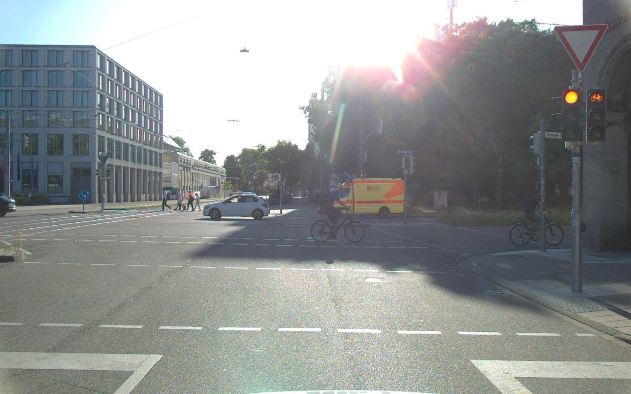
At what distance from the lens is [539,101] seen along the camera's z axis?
45744 millimetres

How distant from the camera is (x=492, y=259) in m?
13.1

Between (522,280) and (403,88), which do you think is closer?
(522,280)

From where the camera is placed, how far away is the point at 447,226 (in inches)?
943

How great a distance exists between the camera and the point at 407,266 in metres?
12.1

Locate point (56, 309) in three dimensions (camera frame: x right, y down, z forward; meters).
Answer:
(-3.49, 1.45, 6.99)

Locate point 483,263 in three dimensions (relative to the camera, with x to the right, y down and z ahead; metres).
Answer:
(3.82, 1.57, 12.45)

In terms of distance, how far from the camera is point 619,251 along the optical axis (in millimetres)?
13347

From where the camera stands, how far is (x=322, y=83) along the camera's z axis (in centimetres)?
5163

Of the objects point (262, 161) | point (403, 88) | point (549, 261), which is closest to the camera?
point (549, 261)

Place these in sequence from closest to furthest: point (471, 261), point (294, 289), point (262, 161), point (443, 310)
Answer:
point (443, 310) < point (294, 289) < point (471, 261) < point (262, 161)

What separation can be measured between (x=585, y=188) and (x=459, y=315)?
9.27 metres

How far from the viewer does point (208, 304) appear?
746cm

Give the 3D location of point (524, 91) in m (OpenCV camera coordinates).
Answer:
(17.19, -8.26, 44.73)

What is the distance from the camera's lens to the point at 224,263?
11.9m

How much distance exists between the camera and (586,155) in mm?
14503

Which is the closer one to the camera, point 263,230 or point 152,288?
point 152,288

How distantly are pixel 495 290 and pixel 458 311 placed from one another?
7.38ft

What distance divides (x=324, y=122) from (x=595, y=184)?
34964 mm

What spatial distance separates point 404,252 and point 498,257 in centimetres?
262

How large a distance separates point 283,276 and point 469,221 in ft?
53.0

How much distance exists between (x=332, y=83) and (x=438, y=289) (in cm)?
4365

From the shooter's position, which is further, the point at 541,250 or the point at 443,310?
the point at 541,250
